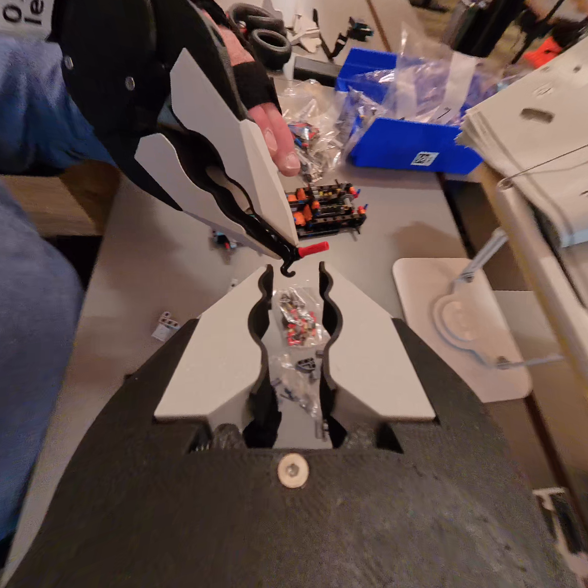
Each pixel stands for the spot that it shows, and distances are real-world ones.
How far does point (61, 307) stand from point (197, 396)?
0.329 m

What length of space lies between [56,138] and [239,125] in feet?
1.045

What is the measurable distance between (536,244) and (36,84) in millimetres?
511

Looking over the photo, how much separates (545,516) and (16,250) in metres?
0.650

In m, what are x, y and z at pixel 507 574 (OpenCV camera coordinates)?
(0.032, 0.041, 0.038)

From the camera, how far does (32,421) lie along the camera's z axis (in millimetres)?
253

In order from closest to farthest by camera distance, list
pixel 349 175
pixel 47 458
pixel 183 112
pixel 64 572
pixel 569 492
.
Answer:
1. pixel 64 572
2. pixel 183 112
3. pixel 47 458
4. pixel 569 492
5. pixel 349 175

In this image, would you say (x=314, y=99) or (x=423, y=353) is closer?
(x=423, y=353)

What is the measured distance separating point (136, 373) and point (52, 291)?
0.309m

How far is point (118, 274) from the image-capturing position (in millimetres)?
344

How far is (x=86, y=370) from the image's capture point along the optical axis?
0.293 metres

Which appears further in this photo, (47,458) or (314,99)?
(314,99)

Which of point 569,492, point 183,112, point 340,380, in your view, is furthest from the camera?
point 569,492

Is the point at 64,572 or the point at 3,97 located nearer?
the point at 64,572

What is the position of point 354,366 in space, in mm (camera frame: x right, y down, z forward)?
(18, 21, 75)

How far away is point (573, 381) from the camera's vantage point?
0.388m

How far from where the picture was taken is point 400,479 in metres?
0.048

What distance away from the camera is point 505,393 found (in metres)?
0.359

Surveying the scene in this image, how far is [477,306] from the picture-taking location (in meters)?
0.409

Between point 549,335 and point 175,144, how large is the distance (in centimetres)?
57.0

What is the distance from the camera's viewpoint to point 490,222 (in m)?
0.504

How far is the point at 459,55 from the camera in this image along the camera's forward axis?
393 mm

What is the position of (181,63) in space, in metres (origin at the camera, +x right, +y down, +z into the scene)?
(-0.053, -0.108, 0.122)
